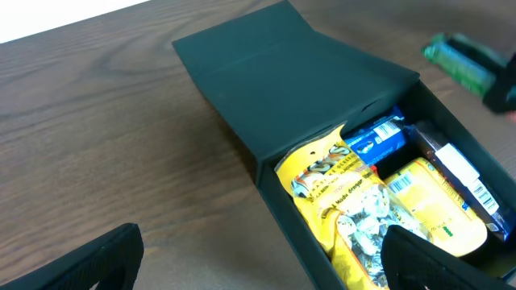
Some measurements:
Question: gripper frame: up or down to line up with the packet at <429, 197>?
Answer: Down

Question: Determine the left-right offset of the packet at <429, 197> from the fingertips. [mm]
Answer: Right 166 mm

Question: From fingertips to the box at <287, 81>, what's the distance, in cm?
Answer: 23.9 cm

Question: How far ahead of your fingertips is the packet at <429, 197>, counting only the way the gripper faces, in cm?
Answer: 13.4 cm

